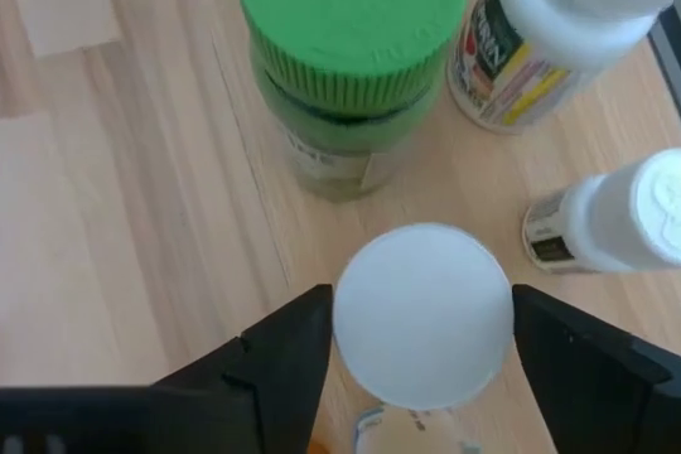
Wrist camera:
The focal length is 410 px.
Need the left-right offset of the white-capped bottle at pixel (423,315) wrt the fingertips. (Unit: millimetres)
left: 2 mm

